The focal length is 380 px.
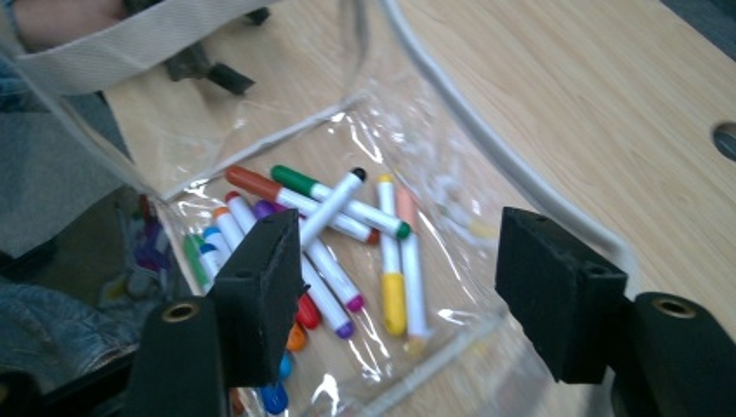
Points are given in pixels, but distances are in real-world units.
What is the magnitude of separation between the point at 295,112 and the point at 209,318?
33.1 centimetres

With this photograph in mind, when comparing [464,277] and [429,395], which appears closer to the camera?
[429,395]

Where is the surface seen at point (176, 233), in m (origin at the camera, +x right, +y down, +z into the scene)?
(-0.163, 0.022, 0.320)

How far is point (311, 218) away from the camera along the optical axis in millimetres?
307

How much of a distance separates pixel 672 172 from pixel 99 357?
0.533 metres

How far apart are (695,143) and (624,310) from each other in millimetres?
419

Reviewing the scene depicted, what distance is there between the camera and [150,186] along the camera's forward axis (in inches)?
13.05

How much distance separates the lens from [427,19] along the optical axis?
1.393ft

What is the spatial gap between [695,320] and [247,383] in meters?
0.080

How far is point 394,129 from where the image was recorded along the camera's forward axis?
0.367 metres

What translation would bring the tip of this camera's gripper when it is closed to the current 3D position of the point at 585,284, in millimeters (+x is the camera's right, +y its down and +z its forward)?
(31, 7, -44)

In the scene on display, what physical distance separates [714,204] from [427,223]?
270 mm

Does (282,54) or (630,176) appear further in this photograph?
(282,54)

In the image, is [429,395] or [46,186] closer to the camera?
[429,395]

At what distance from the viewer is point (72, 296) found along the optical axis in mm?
346

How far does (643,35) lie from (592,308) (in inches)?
19.44

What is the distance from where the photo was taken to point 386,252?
305 mm

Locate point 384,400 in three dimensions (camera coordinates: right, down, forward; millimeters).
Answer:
(12, 139, 273)

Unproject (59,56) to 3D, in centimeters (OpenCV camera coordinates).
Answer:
(-14.2, -7.0, 17.3)

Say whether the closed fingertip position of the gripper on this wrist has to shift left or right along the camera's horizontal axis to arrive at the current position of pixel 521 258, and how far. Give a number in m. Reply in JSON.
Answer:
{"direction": "right", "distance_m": 0.028}

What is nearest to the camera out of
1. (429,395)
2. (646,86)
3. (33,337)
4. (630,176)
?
(429,395)

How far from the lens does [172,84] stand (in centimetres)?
37.9

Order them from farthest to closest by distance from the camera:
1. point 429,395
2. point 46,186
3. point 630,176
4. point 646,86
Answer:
point 46,186, point 646,86, point 630,176, point 429,395

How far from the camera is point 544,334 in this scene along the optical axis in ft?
0.262

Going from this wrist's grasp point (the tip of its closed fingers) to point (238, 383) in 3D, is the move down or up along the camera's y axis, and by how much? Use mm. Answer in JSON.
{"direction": "down", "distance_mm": 27}

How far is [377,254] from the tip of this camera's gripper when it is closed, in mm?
209

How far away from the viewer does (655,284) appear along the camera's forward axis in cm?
31.8
